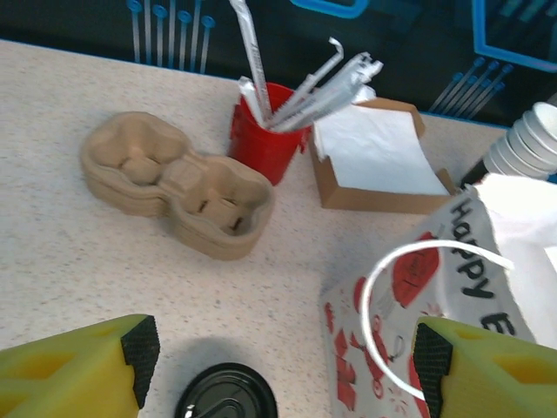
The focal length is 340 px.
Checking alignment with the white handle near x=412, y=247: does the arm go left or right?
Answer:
Right.
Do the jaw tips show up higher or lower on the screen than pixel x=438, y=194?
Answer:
Lower.
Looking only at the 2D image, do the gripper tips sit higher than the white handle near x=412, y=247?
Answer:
No.
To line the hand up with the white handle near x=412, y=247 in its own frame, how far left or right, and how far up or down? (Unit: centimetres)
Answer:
7.4cm right, 3.5cm down.
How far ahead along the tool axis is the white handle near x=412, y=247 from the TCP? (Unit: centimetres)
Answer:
9.6cm.
